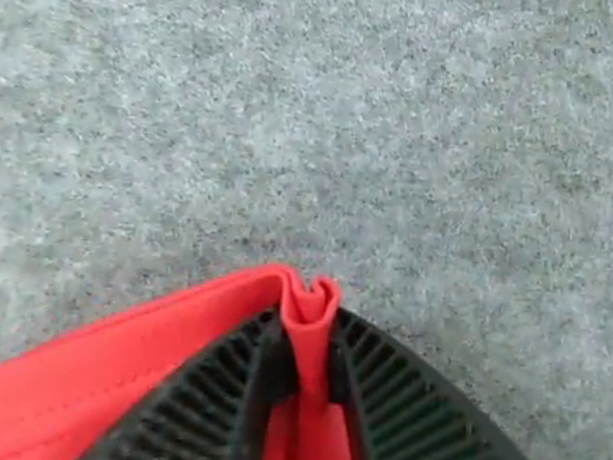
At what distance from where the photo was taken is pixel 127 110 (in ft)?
0.558

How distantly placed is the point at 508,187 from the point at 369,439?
101 millimetres

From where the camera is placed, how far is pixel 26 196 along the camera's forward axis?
6.48 inches

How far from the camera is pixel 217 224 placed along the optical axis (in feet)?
0.546

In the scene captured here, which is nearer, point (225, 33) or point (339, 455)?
point (339, 455)

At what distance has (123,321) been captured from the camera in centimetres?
14.8

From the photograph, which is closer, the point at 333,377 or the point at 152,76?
the point at 333,377

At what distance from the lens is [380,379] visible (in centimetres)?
11.1

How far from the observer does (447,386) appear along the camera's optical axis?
0.344 feet

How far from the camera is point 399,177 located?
0.172 m

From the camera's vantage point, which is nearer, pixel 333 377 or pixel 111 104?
pixel 333 377

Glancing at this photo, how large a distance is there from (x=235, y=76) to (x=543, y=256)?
97 millimetres

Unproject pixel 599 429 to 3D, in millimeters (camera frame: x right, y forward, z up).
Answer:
(77, 164, -53)

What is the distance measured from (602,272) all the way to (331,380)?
0.091 meters

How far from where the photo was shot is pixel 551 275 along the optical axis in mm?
171

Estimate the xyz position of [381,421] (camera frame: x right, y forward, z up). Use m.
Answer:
(0.012, 0.101, -0.030)

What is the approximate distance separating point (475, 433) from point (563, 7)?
0.143m

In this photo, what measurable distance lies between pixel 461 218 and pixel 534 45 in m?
0.057

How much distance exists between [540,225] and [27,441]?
0.137 m

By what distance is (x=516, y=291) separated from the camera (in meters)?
0.169

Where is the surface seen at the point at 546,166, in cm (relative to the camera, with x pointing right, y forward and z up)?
(6.8, 17.7, 1.8)
